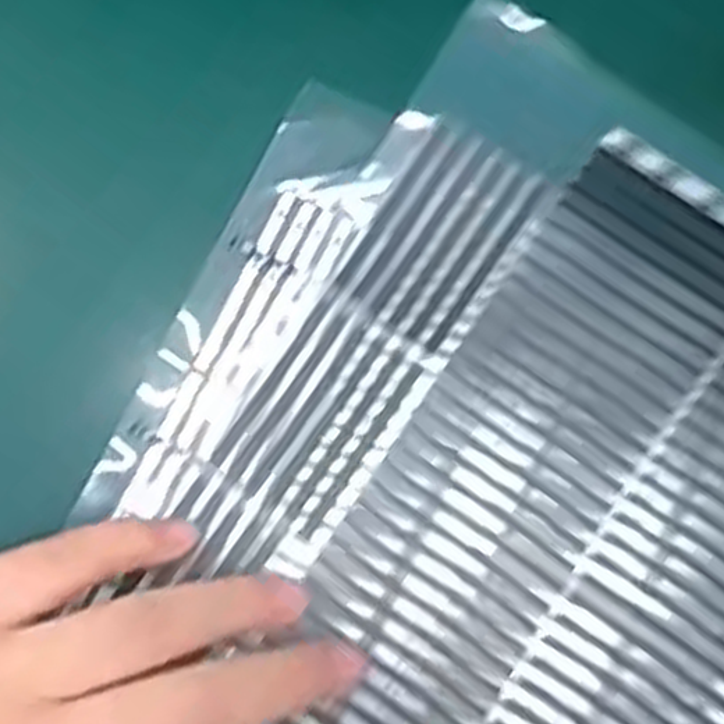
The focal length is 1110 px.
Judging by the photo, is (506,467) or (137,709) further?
(506,467)

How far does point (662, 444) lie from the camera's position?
0.33 metres

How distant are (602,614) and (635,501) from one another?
0.03m

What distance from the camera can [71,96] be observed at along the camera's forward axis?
340 millimetres

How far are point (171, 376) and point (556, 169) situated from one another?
0.13 metres

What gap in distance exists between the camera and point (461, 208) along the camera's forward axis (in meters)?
0.32

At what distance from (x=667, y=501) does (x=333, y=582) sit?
9.7 cm

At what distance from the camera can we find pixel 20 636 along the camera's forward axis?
0.890 ft

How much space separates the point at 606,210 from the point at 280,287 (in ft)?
0.32

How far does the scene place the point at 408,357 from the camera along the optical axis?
0.33 metres

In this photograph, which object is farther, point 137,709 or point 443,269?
point 443,269

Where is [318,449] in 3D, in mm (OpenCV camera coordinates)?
(-13, 24, 325)

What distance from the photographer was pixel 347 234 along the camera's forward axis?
1.096 ft

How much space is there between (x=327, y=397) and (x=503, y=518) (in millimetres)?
59

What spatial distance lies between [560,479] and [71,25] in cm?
20.7

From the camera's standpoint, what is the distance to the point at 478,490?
1.072 feet

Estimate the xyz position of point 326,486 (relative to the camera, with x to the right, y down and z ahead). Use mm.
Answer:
(-11, 34, 324)

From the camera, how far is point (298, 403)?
0.33 metres

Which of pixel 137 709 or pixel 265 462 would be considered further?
pixel 265 462

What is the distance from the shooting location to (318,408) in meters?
0.33

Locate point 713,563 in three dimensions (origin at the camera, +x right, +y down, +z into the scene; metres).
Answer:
(0.096, 0.054, 0.328)
